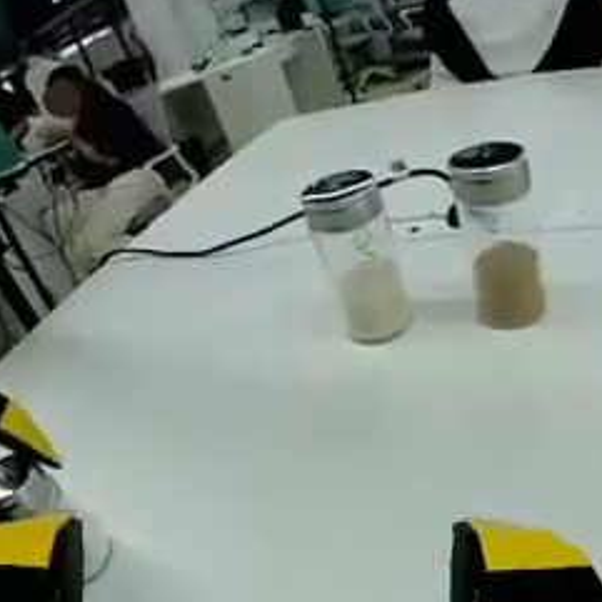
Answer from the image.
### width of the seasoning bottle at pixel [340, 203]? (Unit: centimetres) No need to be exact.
I'd put it at 5 cm.

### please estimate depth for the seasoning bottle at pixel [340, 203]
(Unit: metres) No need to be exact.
0.34 m from the camera.

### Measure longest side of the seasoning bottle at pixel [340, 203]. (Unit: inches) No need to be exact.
I'd put the seasoning bottle at pixel [340, 203] at 5 in.

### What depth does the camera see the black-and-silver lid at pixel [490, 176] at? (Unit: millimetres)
297 mm from the camera.

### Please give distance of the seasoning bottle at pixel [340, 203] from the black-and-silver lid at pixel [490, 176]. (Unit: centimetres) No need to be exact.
The distance is about 10 cm.

